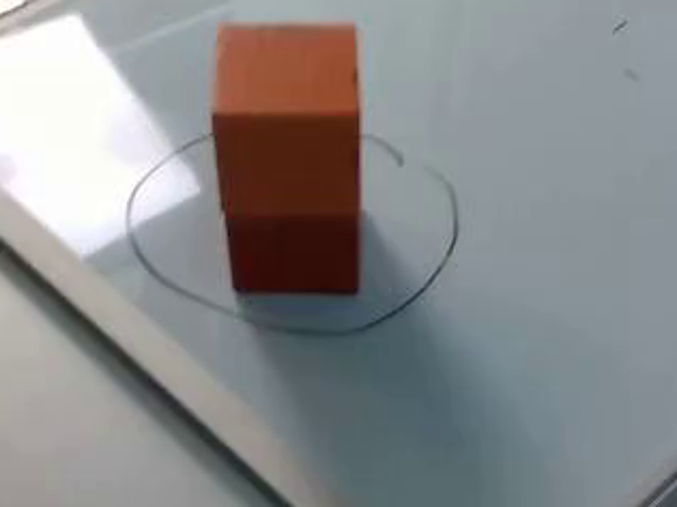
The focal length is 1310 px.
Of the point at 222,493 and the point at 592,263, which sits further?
the point at 592,263

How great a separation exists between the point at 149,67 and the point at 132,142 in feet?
0.17

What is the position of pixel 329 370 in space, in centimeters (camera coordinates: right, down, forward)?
(-0.3, 4.4, 48.8)

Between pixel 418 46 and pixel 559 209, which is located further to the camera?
pixel 418 46

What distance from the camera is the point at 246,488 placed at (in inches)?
17.96

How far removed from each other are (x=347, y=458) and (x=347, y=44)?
0.15 m

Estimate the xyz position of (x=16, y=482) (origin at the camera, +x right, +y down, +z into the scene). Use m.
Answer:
(-0.113, 0.080, 0.457)

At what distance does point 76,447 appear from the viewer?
46.7 cm

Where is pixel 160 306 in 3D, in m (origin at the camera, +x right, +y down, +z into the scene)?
(-0.070, 0.021, 0.509)

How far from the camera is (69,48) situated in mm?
622

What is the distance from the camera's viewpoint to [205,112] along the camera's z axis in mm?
590

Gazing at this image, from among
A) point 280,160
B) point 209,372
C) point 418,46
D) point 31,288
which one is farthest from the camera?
point 418,46

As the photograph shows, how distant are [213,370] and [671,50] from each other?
28.1cm

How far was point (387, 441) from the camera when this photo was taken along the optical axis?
1.530 ft

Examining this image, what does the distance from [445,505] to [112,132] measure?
9.33 inches

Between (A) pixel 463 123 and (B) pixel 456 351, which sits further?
(A) pixel 463 123

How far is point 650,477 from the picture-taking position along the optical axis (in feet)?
1.50

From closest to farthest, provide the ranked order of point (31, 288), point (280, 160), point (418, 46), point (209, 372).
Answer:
point (280, 160), point (209, 372), point (31, 288), point (418, 46)

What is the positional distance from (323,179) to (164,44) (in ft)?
0.65

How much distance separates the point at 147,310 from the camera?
50.8 centimetres

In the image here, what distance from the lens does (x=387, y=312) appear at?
19.98 inches

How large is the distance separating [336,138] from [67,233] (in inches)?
5.80

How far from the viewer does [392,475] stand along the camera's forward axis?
0.46m
